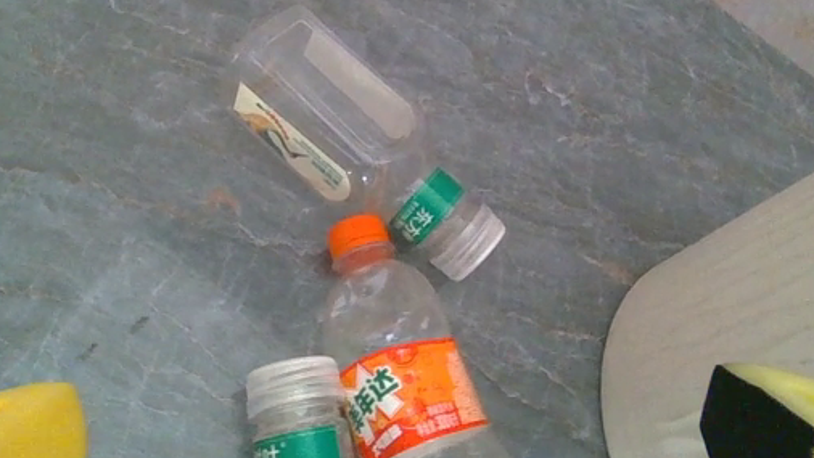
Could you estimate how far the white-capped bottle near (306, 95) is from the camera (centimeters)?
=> Approx. 31.3 cm
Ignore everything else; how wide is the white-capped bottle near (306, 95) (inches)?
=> Approx. 2.6 in
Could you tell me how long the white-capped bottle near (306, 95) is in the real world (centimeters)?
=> Approx. 16.1 cm
